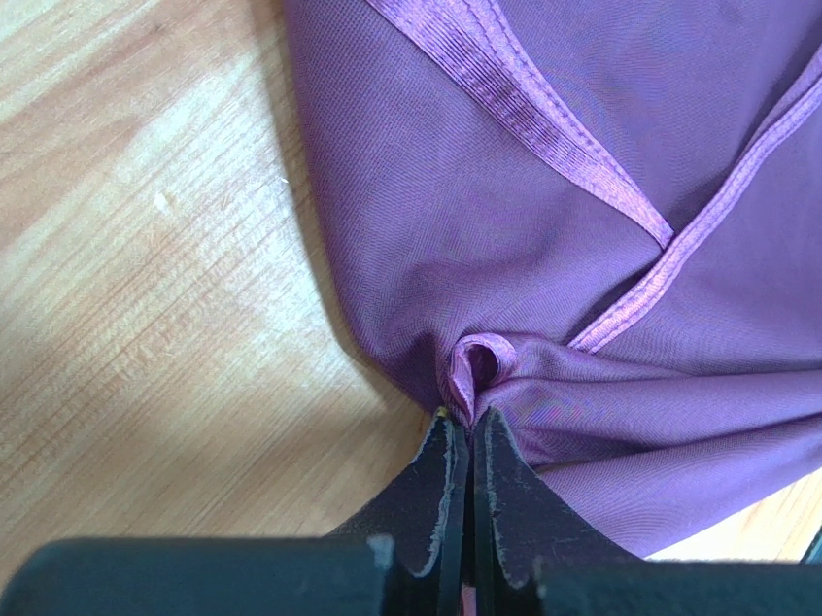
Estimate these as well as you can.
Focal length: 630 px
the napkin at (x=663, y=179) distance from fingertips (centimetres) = 9
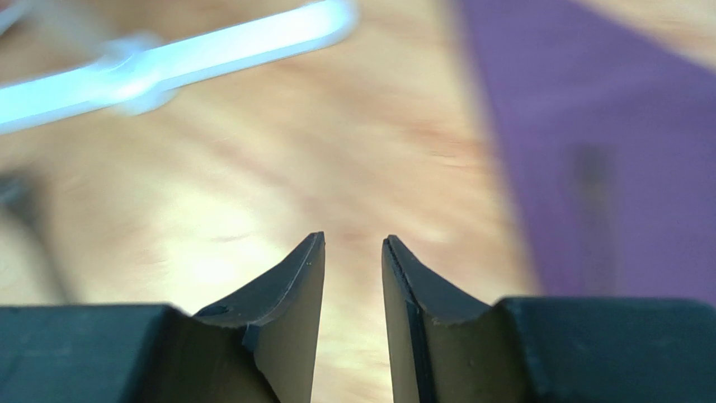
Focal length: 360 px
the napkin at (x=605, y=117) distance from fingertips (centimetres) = 30
